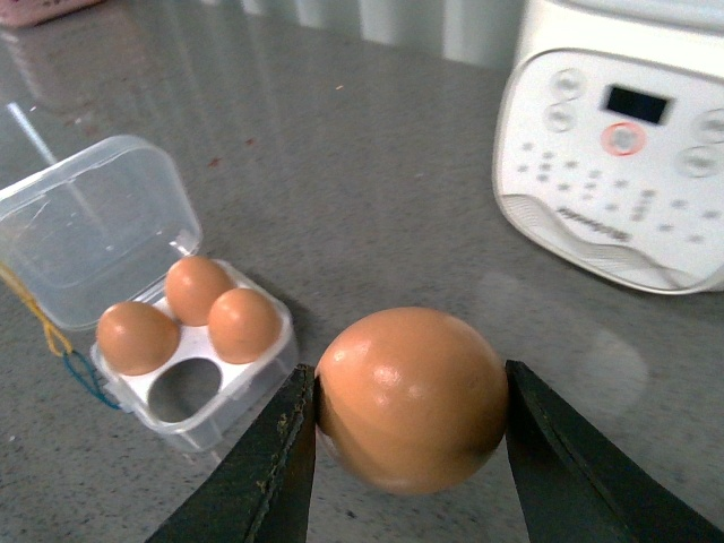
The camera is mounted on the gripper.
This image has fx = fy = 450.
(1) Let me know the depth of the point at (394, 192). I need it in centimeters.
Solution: 41.4 centimeters
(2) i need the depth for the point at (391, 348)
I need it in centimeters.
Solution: 9.1 centimeters
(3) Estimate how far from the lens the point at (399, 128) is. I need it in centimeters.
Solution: 49.6 centimeters
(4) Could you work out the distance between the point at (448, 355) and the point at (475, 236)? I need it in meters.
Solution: 0.284 meters
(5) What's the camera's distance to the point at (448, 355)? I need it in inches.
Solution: 3.5 inches
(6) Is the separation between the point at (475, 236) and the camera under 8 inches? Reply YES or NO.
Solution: NO
